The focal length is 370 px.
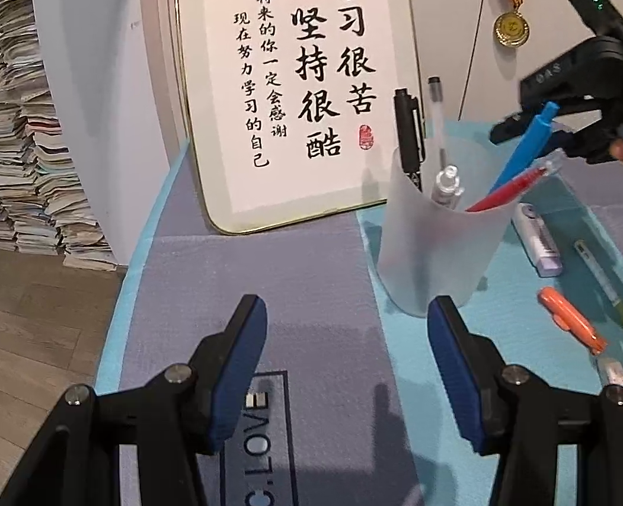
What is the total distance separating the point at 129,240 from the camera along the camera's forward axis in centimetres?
77.9

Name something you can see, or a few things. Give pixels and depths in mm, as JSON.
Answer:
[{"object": "frosted cup", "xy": [430, 239], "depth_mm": 183}, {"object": "blue pen", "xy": [524, 148], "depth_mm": 158}, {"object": "mat", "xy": [254, 475], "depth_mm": 164}]

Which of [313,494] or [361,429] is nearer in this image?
[313,494]

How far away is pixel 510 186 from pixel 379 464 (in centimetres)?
16.3

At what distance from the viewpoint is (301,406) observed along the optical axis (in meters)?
0.192

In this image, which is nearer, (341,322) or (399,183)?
(399,183)

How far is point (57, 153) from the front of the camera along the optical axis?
706 mm

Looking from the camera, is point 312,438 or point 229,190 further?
point 229,190

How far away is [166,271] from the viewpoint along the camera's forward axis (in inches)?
10.09

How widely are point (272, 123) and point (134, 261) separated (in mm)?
152

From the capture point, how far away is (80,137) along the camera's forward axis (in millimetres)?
577

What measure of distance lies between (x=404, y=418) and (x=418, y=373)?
0.030m

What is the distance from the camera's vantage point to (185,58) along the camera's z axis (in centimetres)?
22.4

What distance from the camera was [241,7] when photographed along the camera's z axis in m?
0.219

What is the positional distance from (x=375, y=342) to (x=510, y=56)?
1.917 feet

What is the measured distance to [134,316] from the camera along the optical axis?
22.9 centimetres

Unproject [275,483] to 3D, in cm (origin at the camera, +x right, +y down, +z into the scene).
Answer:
(-2.1, 12.0, 16.1)

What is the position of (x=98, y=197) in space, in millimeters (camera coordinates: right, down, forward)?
(-465, -106, 686)
